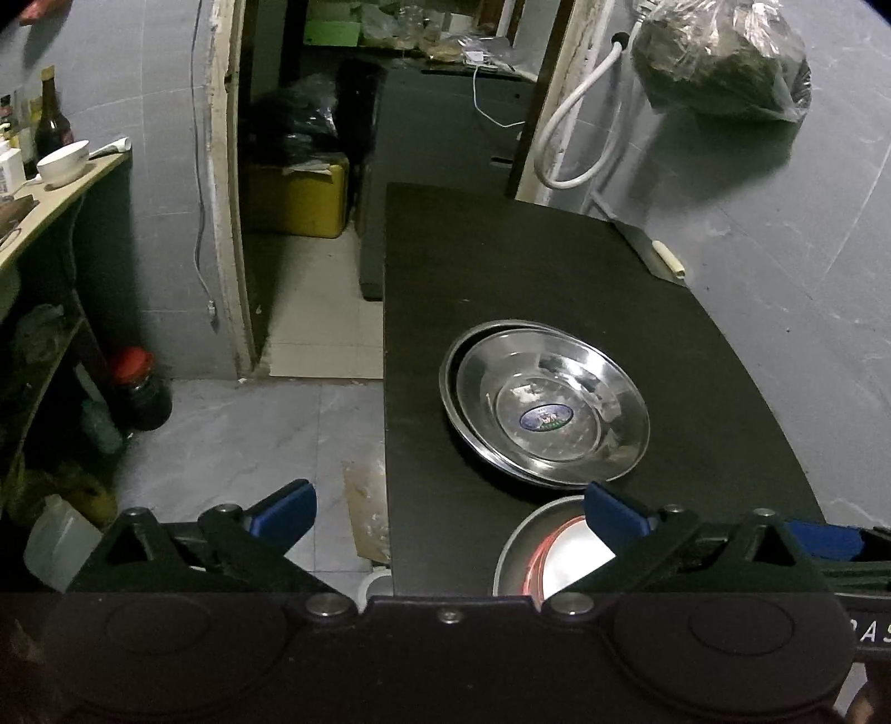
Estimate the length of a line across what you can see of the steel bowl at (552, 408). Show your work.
Actual size: about 15.6 cm
Edges: (457, 363), (642, 455)
Size in the image = sqrt((642 - 457)^2 + (455 - 363)^2) = 207 px
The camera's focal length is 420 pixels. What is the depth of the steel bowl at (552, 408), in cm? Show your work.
Distance from the camera = focal length * actual size / size in the image = 420 * 15.6 / 207 = 31.7 cm
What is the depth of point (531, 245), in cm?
53.9
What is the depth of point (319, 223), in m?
1.669
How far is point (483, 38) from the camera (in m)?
1.060
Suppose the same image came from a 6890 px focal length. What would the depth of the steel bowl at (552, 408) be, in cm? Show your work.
Distance from the camera = focal length * actual size / size in the image = 6890 * 15.6 / 207 = 519.2 cm
